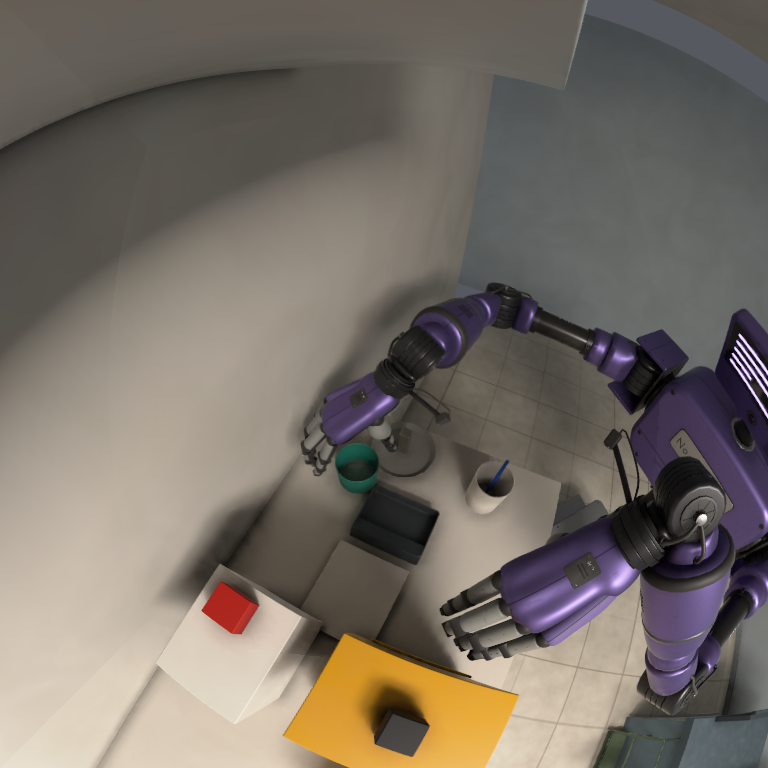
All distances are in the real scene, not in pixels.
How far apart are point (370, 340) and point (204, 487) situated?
72.5 cm

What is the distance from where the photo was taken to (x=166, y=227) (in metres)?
0.328

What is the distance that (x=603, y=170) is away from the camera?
1.945 meters

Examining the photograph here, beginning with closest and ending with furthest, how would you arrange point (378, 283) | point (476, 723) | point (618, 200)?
point (476, 723), point (378, 283), point (618, 200)

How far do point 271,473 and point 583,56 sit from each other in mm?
3075

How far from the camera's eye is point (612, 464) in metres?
2.020

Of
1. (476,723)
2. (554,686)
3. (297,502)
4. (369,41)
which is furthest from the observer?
(554,686)

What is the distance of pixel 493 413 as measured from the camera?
7.478ft

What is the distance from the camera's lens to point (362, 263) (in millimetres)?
871

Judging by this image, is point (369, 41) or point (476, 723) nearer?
point (369, 41)

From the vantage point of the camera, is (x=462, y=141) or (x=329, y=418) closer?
(x=329, y=418)

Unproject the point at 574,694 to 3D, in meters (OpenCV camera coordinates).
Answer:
(0.974, 1.587, 1.094)

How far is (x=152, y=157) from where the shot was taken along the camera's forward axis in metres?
0.264

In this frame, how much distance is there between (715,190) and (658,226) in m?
0.628

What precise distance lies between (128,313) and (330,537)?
67.5 centimetres

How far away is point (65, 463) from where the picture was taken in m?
0.285

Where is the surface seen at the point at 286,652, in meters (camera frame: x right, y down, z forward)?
(-0.155, 0.428, 0.429)

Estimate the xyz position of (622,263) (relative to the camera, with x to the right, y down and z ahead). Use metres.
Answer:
(2.016, -1.019, 2.364)

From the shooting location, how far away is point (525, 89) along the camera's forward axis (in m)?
1.782

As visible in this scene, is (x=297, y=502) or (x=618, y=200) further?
(x=618, y=200)

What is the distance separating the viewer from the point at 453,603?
458 millimetres

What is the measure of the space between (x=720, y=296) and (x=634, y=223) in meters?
1.083

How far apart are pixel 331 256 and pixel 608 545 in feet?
2.357
